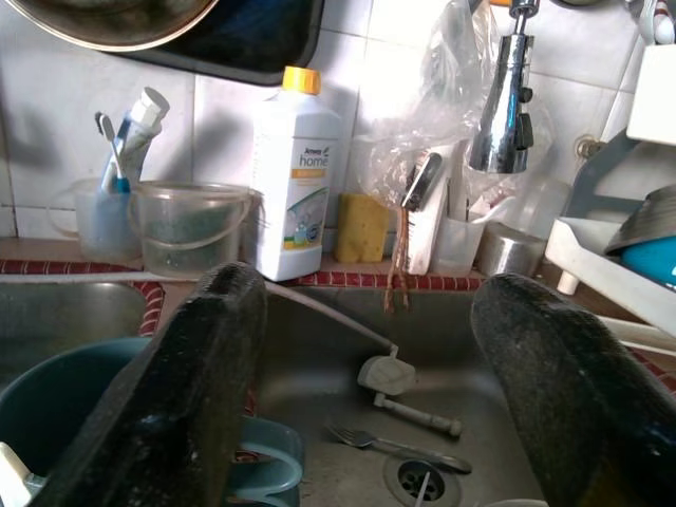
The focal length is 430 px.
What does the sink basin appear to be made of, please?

Metal, likely stainless steel

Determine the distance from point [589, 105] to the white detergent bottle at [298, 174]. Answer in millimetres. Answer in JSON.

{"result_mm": 469}

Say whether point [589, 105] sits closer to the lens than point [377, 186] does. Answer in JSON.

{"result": false}

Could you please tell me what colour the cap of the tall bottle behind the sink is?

Yellow-orange

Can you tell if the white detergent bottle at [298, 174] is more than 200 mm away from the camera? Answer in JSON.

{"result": true}

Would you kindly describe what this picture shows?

Two dark gripper fingers reach over a kitchen sink with a fork in it, with a bottle, a sponge, plastic containers and other items lined up along the tiled wall behind.

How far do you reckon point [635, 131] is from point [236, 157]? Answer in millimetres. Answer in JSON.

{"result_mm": 479}

